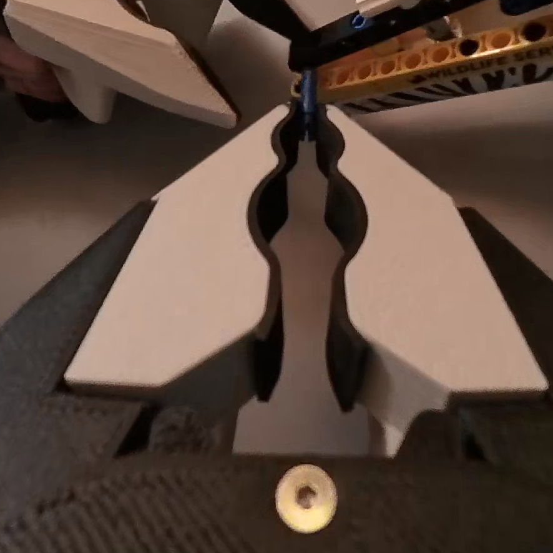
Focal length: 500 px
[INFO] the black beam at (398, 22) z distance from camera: 11.9 cm
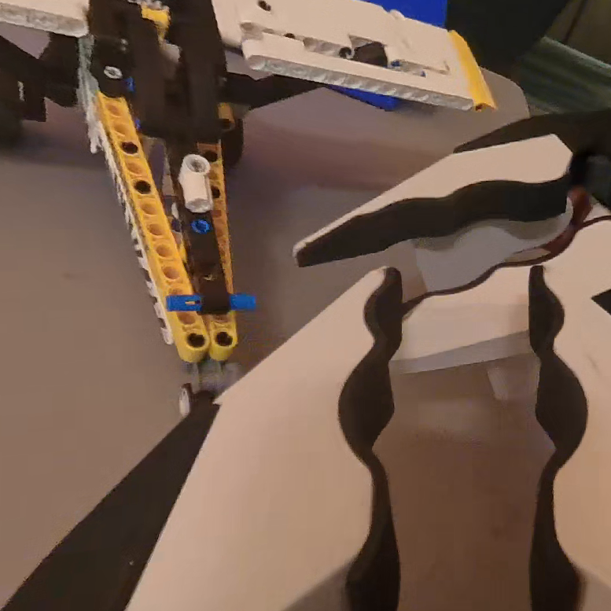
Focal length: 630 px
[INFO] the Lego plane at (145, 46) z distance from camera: 22.4 cm
